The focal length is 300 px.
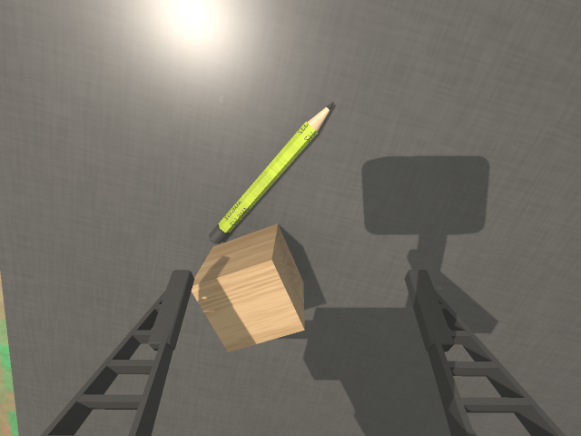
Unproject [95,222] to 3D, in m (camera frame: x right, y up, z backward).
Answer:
(-0.127, -0.003, -0.193)

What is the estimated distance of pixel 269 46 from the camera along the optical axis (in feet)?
0.50

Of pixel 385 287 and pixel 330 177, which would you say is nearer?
pixel 330 177

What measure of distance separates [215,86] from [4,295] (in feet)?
0.72

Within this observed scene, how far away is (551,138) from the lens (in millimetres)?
166

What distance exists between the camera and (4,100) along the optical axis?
0.17m

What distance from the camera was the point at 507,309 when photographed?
8.22 inches

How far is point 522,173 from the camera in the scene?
174mm

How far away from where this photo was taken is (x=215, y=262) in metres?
0.17

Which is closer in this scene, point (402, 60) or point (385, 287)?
point (402, 60)

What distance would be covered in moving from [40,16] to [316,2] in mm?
141

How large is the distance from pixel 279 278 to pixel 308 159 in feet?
0.23

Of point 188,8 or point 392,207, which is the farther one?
point 392,207

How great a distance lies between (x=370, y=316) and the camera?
0.702ft

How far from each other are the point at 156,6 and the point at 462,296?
25.3 cm

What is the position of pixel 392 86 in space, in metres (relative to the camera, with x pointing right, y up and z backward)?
(0.055, 0.070, -0.159)

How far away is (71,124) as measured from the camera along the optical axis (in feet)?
0.56
